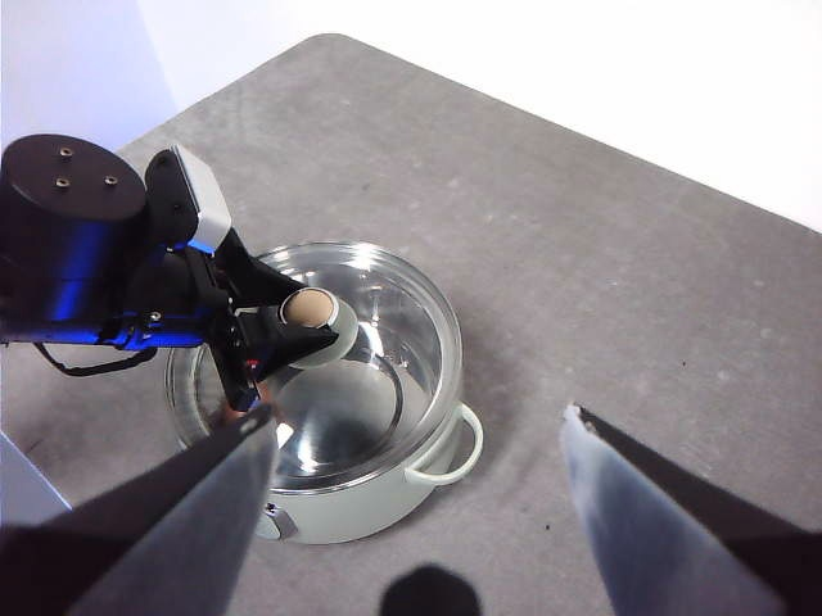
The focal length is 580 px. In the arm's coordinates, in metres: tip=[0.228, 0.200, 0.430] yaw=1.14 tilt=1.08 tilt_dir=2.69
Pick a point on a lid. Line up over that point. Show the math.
Lid: at (400, 322)
Going straight down, the gripper lands: below the image
Error right in the image ≈ -0.008 m
Error up in the image ≈ 0.276 m
Image right, in the arm's axes = (cos(yaw), sin(yaw)) = (cos(1.14), sin(1.14)) = (0.418, 0.909)
Image up, in the arm's axes = (-sin(yaw), cos(yaw)) = (-0.909, 0.418)
Move = error right * image right + error up * image up = -0.008 * (0.418, 0.909) + 0.276 * (-0.909, 0.418) = (-0.254, 0.108) m
Goal = tip + move = (0.228, 0.200) + (-0.254, 0.108) = (-0.026, 0.308) m
Distance to move = sqrt((-0.254)^2 + 0.108^2) = 0.276 m
Lined up to begin with (within 0.02 m)? 0.276 >= 0.02, so no
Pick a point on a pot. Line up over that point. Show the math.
Pot: at (387, 507)
Going straight down, the gripper lands: below the image
Error right in the image ≈ -0.013 m
Error up in the image ≈ 0.110 m
Image right, in the arm's axes = (cos(yaw), sin(yaw)) = (cos(1.14), sin(1.14)) = (0.418, 0.909)
Image up, in the arm's axes = (-sin(yaw), cos(yaw)) = (-0.909, 0.418)
Move = error right * image right + error up * image up = -0.013 * (0.418, 0.909) + 0.110 * (-0.909, 0.418) = (-0.105, 0.034) m
Goal = tip + move = (0.228, 0.200) + (-0.105, 0.034) = (0.123, 0.234) m
Distance to move = sqrt((-0.105)^2 + 0.034^2) = 0.110 m
Lined up to begin with (within 0.02 m)? 0.110 >= 0.02, so no
